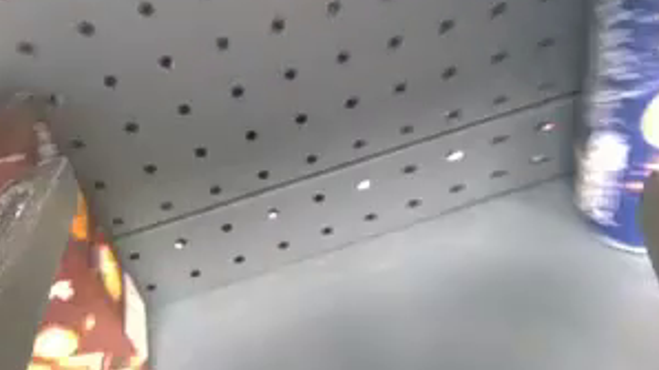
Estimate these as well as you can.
Operator: Which one is more in the foreground, the spot at pixel (348,180) or the spot at pixel (54,69)?
Robot: spot at pixel (54,69)
Operator: What is the distance between the camera and the spot at pixel (138,69) in cm?
Robot: 30.2
Operator: What distance separates the spot at pixel (461,218) from the camera in cm?
Robot: 40.5
Operator: How far does the camera sit from the spot at pixel (461,284) in cm?
Robot: 36.9
